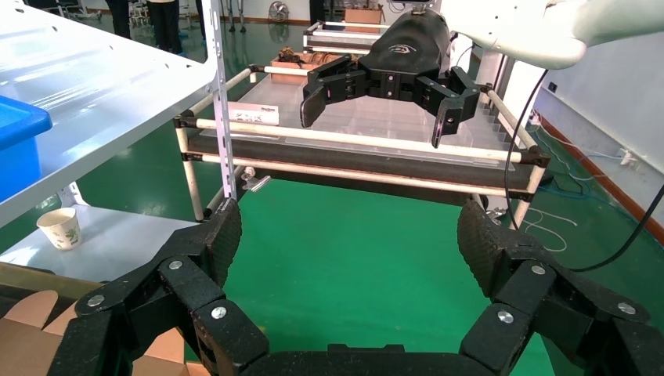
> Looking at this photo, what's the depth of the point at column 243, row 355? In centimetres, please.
7 centimetres
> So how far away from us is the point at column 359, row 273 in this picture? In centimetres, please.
61 centimetres
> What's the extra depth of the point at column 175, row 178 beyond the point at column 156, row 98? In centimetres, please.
175 centimetres
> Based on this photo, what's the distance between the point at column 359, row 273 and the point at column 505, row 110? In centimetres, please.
93 centimetres
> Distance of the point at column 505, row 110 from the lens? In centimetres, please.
121 centimetres
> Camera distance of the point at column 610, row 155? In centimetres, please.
250 centimetres
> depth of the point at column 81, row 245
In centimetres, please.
81 centimetres
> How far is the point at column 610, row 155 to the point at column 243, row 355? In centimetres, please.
320 centimetres
